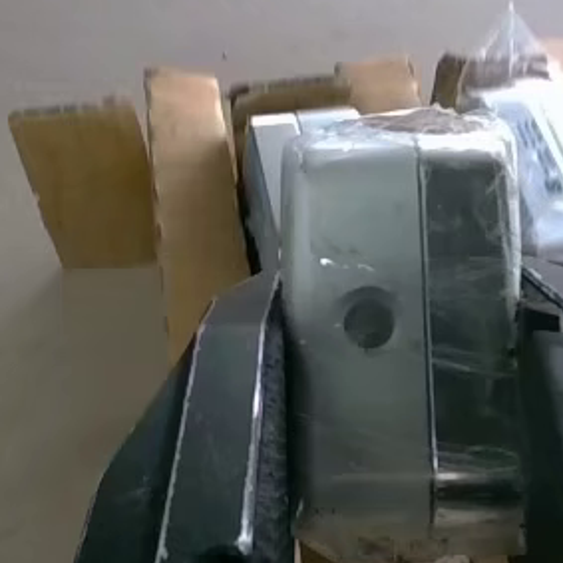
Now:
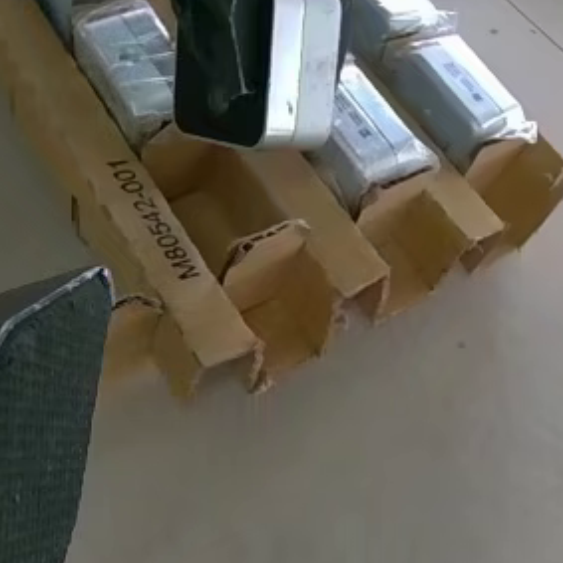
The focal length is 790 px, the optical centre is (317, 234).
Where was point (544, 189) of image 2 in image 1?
out of view
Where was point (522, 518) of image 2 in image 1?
out of view
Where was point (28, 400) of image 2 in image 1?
on the gripper
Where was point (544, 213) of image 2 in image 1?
out of view
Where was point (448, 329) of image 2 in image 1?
out of view
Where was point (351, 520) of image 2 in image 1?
out of view
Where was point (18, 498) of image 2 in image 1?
on the gripper
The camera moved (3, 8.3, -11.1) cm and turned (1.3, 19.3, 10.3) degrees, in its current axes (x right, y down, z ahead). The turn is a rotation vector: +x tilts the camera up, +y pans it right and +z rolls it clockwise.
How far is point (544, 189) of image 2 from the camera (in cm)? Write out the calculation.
Match in image 1: out of view, so can't triangulate
Depth ≈ 26.2 cm
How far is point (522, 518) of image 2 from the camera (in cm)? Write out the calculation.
Match in image 1: out of view, so can't triangulate
Depth ≈ 22.1 cm
